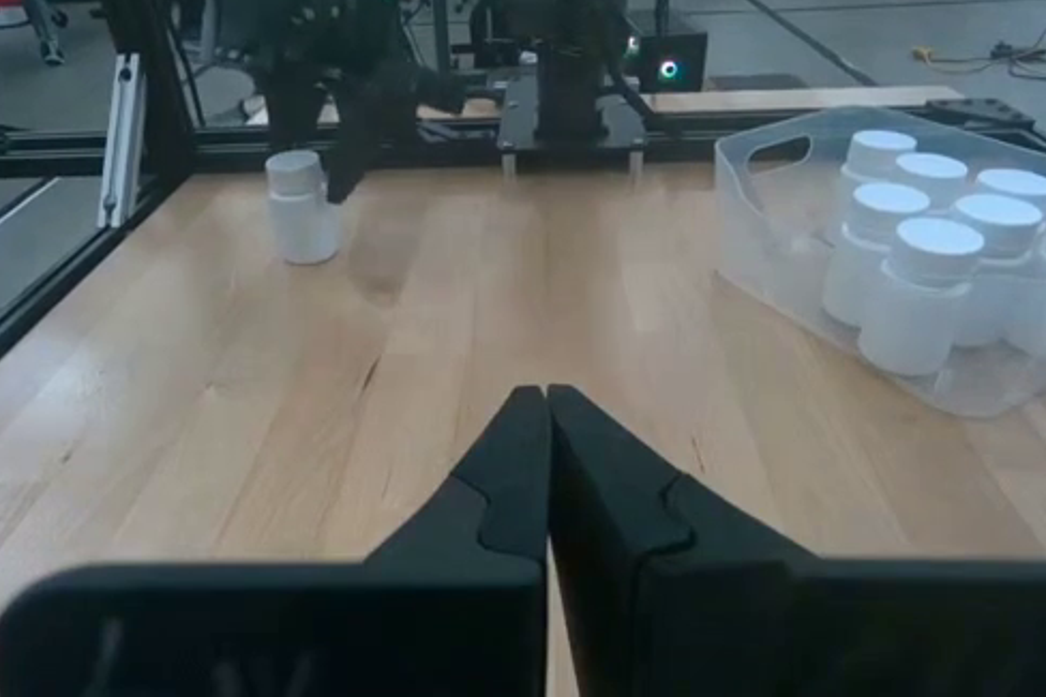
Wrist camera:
**Question:** Compute the depth of the bottle at pixel [909, 322] in camera coordinates.
**Answer:** 340 millimeters.

**Question:** How long would the bottle at pixel [909, 322] be if I held it up to a ruler?
**Answer:** 78 millimeters.

**Question:** What's the camera's distance to the white cap at pixel [1006, 217]?
**Answer:** 340 millimeters.

